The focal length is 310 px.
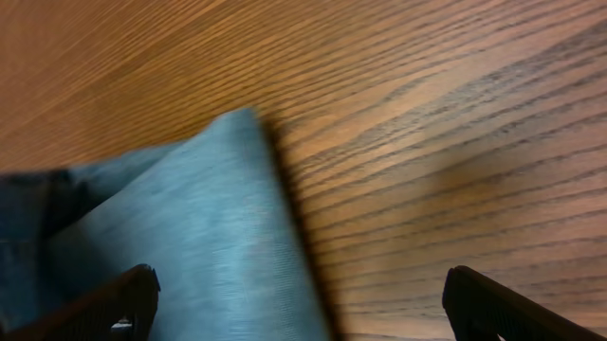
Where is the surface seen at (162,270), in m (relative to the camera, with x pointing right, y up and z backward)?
(-0.098, -0.072, -0.216)

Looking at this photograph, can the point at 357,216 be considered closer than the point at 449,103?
No

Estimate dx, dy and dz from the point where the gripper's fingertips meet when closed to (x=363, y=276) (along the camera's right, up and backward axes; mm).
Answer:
(35, -25, -76)

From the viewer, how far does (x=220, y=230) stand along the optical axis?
187 millimetres

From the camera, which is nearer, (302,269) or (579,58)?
(579,58)

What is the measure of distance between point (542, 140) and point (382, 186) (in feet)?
0.241

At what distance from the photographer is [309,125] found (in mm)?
183

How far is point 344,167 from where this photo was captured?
17.4 cm

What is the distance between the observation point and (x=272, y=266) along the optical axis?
17.5cm

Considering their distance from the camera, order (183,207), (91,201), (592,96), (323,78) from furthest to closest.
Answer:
1. (91,201)
2. (183,207)
3. (323,78)
4. (592,96)

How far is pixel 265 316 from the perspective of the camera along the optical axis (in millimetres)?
173

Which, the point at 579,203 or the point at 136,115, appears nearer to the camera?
the point at 579,203

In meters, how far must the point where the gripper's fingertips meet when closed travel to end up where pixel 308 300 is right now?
0.090

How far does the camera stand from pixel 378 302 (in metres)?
0.168

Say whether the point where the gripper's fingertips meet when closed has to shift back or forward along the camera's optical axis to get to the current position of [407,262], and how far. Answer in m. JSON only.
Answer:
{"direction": "forward", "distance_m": 0.066}

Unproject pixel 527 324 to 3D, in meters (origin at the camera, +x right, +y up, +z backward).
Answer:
(0.046, -0.031, -0.061)

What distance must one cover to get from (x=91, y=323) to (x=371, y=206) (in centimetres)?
13.3

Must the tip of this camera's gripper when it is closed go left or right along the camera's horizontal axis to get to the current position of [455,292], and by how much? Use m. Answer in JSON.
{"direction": "right", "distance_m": 0.045}

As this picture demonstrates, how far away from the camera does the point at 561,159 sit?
0.433 ft

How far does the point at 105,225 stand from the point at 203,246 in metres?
0.094

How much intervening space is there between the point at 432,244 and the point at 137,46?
0.847 feet

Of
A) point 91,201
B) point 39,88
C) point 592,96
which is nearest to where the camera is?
point 592,96

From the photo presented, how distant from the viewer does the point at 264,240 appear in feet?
0.578

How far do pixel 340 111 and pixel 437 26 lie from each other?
0.064m

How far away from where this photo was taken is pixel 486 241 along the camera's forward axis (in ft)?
0.475

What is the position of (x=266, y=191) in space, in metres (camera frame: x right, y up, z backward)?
(-0.020, -0.013, -0.179)

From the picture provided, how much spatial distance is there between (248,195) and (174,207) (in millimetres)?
61
